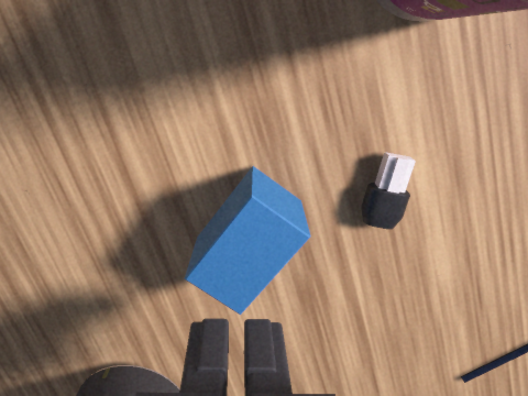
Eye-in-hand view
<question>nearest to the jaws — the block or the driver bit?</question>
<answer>the block</answer>
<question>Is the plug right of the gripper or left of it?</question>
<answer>right</answer>
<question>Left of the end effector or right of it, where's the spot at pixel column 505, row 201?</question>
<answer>right</answer>
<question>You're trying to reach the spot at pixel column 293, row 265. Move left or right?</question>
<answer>right</answer>
